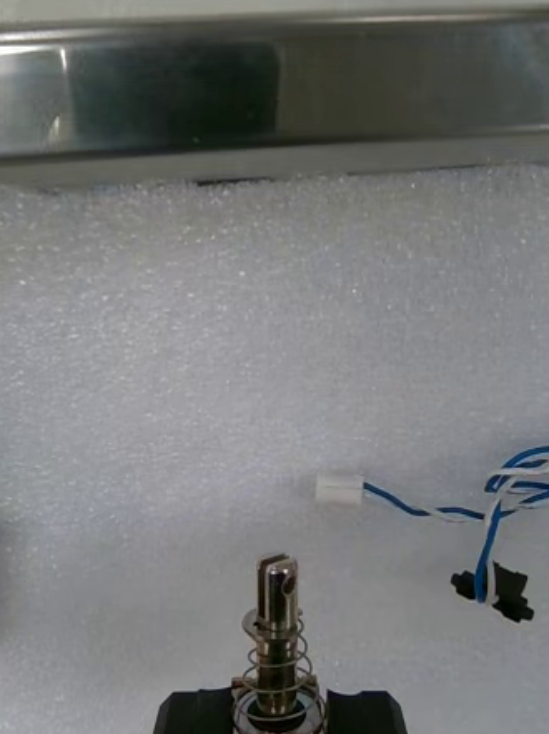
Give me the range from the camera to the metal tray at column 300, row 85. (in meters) 0.071m
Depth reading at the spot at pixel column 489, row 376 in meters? 0.115m
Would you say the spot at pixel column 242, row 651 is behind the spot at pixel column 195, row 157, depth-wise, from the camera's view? yep
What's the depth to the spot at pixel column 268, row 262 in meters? 0.102m
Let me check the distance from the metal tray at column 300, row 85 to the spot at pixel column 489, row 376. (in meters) 0.065m
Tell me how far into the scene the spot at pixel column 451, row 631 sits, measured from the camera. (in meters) 0.137m
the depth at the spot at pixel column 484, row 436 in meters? 0.120m
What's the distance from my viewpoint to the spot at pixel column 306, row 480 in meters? 0.117m
